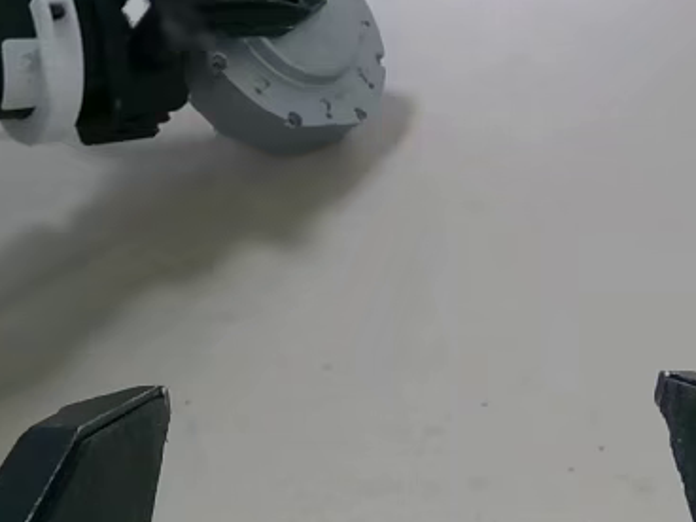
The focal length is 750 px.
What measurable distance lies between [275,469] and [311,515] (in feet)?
0.057

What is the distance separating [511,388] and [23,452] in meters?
0.170

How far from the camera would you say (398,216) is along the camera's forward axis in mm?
279

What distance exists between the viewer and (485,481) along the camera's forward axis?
197 mm

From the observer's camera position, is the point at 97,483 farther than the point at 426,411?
No

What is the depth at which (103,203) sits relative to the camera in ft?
0.926

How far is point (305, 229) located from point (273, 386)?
73mm

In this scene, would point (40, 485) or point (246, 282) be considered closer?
point (40, 485)

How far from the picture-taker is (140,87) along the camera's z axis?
239 mm

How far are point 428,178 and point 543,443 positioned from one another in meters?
0.124

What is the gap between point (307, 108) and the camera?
27.3 cm

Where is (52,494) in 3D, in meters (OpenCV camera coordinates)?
(-0.027, 0.021, 0.066)

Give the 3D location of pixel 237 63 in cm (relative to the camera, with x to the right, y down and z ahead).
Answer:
(-3.7, -6.6, 25.6)

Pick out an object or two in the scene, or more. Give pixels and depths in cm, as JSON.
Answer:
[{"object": "motor housing", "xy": [299, 78], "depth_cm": 27.2}]

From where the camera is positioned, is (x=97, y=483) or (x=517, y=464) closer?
(x=97, y=483)

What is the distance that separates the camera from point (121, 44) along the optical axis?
9.17 inches

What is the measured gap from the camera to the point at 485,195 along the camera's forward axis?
286 mm

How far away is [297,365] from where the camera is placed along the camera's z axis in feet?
0.750
